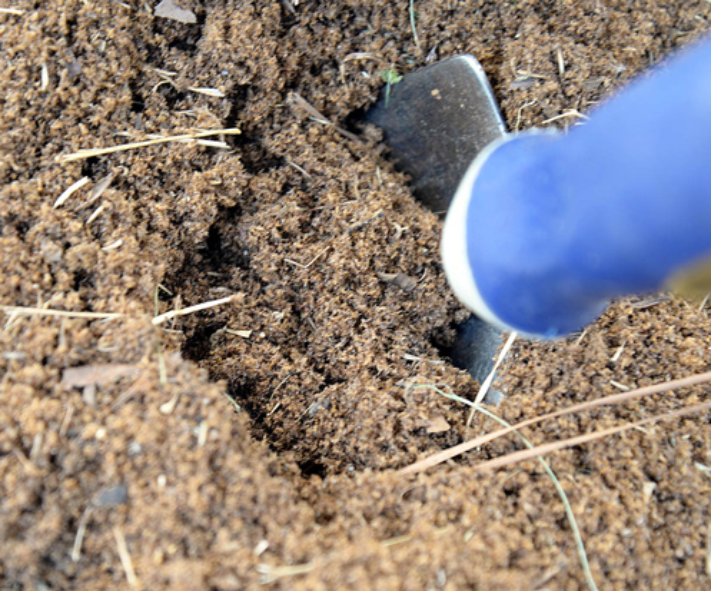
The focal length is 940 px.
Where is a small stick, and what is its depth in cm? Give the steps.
Position in the image: (142, 145)
Edge pixels: (57, 159), (238, 129)
Size in the image = √((238 − 57)² + (159 − 129)²) = 183 px
True size ≈ 7.3 cm
Distance from the camera = focal length × true size ÷ size in the image = 940 × 7.3 ÷ 183 = 37.5 cm
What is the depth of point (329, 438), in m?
0.373
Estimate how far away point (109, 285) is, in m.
0.355
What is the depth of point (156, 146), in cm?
38.9
